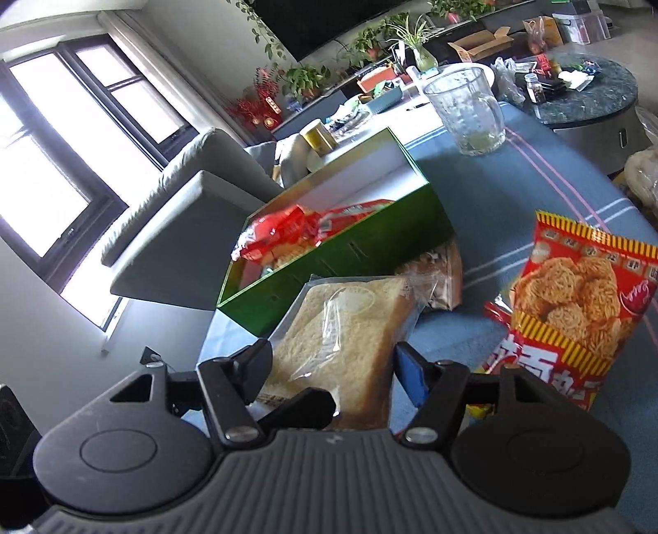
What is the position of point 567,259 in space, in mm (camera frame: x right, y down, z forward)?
(125, -8, 127)

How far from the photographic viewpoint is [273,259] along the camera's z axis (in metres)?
0.375

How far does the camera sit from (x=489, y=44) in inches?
55.92

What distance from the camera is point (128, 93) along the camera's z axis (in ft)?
5.149

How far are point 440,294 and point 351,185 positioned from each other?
0.269m

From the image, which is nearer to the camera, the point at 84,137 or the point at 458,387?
the point at 458,387

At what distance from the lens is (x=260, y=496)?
0.039 metres

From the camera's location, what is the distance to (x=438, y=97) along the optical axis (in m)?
0.292

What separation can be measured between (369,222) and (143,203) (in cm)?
67.7

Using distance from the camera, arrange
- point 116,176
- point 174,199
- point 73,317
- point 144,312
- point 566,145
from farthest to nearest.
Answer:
point 116,176, point 144,312, point 73,317, point 174,199, point 566,145

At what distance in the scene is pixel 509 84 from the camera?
2.131 feet

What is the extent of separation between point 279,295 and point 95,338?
1.021m

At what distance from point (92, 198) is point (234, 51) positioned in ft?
5.477

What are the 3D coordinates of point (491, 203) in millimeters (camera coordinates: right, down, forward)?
(160, -71, 273)

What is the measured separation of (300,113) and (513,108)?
2.108 m

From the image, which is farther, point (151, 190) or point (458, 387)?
point (151, 190)

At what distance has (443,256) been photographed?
248mm

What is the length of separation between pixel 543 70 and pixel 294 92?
6.267 feet

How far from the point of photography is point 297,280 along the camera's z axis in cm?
30.8

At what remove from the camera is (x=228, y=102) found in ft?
7.162

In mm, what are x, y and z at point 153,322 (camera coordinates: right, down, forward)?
(-768, 207, 1149)

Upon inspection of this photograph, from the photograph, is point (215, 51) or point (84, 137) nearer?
point (84, 137)

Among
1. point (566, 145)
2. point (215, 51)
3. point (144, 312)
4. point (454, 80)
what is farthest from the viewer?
point (215, 51)
